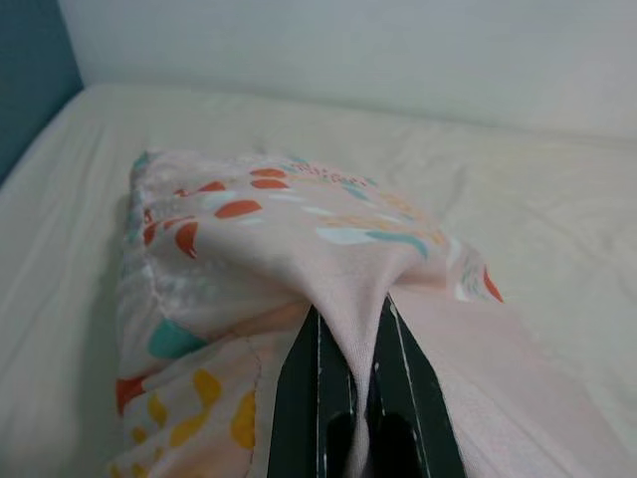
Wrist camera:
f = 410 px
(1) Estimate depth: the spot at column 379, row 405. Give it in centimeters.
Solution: ~7.0cm.
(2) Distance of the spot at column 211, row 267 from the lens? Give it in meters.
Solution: ~0.148m.
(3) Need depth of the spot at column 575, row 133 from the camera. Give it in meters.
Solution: ~0.914m.
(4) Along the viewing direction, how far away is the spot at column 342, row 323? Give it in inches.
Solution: ~3.2in.
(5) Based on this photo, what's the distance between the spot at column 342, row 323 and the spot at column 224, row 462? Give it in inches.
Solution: ~1.9in.
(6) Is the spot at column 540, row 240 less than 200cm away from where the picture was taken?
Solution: Yes.
